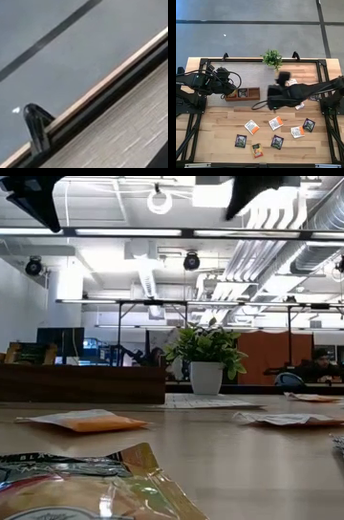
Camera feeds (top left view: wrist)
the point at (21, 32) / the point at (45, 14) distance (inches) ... 6.9
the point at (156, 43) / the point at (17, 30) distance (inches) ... 73.5
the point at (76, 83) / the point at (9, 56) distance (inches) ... 21.3
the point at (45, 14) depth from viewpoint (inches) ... 86.6
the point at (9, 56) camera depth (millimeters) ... 2139
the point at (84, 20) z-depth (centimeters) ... 201.2
